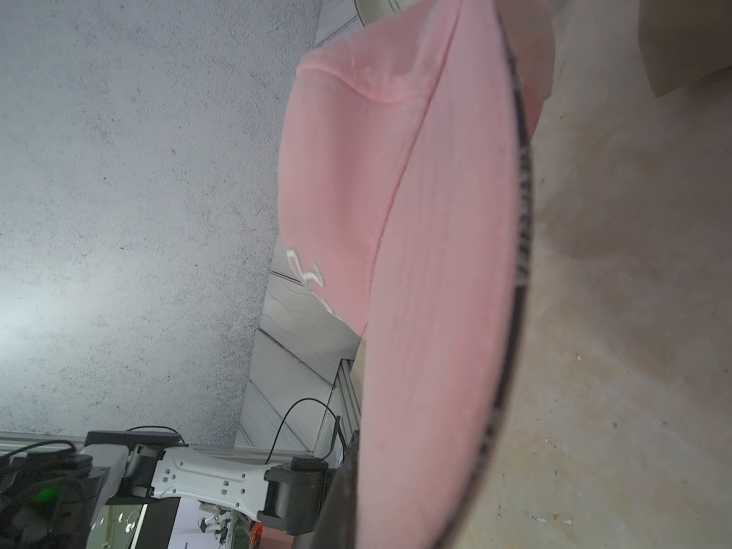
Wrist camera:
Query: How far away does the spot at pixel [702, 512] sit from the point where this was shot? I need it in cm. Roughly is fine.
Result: 14 centimeters
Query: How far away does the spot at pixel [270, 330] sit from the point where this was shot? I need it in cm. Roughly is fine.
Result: 66 centimeters
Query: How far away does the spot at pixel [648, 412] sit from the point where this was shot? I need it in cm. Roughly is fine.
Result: 17 centimeters
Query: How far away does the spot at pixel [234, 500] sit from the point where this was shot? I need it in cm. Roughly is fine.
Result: 41 centimeters
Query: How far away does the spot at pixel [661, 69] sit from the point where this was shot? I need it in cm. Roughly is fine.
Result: 18 centimeters
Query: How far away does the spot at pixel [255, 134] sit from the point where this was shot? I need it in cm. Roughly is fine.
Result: 56 centimeters
